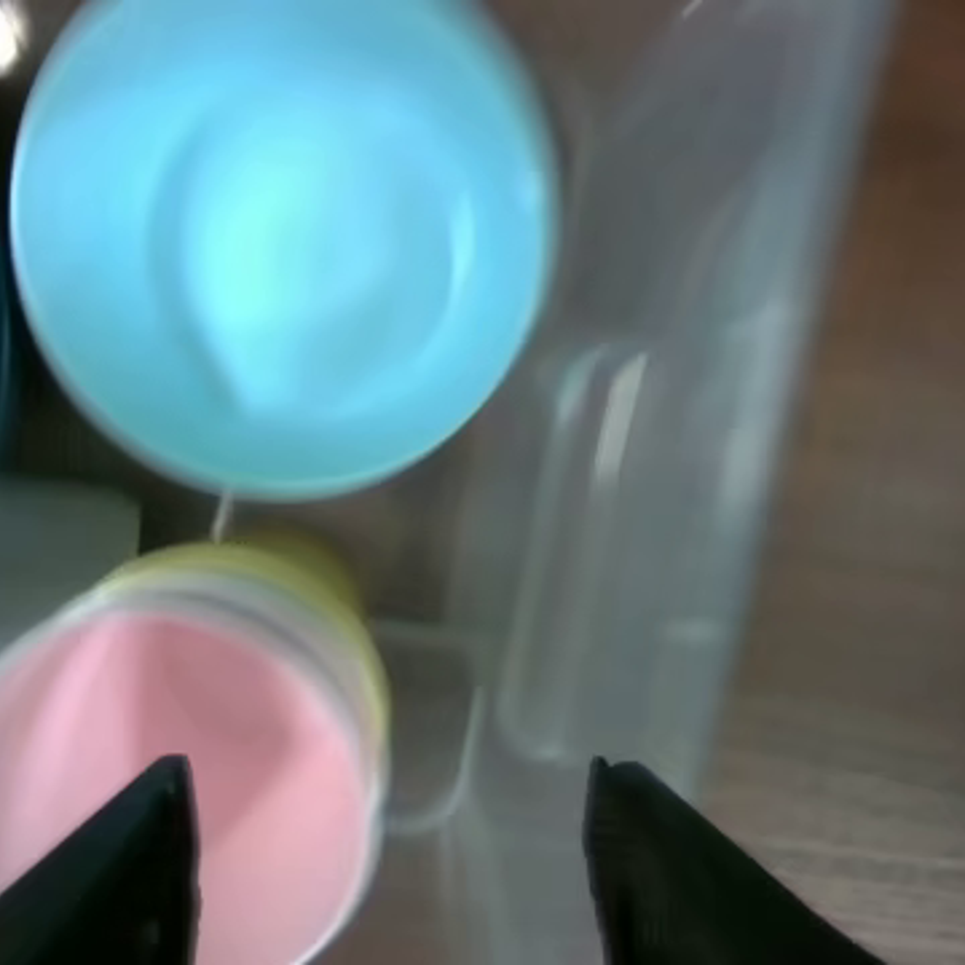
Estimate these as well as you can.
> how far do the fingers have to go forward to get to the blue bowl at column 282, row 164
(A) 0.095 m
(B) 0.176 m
(B)
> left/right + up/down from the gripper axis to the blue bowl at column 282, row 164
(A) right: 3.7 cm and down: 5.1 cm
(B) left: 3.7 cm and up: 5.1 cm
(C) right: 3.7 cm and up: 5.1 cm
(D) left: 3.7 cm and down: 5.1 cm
(B)
